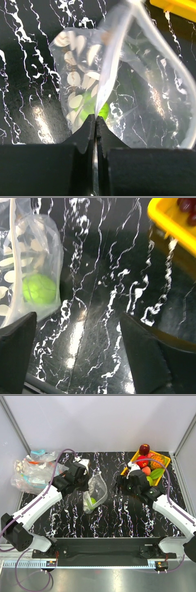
Measured from the fingertips, the yellow tray seen at (173, 227) is 206 mm away.
